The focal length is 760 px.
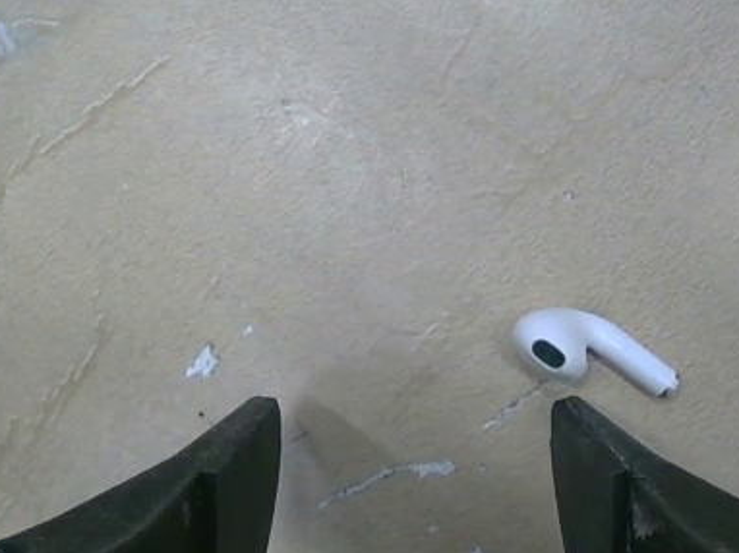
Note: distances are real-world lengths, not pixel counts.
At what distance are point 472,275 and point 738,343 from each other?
0.175 feet

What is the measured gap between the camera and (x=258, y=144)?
0.163m

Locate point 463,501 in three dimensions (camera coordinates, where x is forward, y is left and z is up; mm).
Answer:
(154, -19, -47)

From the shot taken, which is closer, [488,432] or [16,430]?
[488,432]

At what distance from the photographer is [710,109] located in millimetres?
143

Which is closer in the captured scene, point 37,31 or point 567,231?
point 567,231

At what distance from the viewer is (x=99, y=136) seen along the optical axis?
6.70 inches

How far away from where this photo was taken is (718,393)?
0.468ft

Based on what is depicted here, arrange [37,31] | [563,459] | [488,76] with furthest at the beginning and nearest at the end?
[37,31], [488,76], [563,459]

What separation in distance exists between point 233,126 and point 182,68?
0.017 m

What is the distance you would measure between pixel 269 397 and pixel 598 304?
68 millimetres

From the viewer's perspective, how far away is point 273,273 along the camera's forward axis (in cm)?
16.2

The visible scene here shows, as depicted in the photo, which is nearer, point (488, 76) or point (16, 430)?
point (488, 76)

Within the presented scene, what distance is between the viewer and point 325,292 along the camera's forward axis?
160 millimetres

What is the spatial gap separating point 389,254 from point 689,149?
6.2 centimetres

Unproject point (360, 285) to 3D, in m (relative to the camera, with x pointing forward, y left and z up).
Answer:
(0.158, 0.002, -0.002)

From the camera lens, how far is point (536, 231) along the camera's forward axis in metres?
0.150

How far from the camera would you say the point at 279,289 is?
0.162 m

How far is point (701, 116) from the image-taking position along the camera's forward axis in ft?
0.471

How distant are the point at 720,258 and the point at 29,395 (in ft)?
0.495

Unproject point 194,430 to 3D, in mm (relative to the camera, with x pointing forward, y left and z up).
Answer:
(166, 38, -34)

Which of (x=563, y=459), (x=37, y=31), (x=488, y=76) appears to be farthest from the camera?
(x=37, y=31)

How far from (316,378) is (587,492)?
0.215 ft
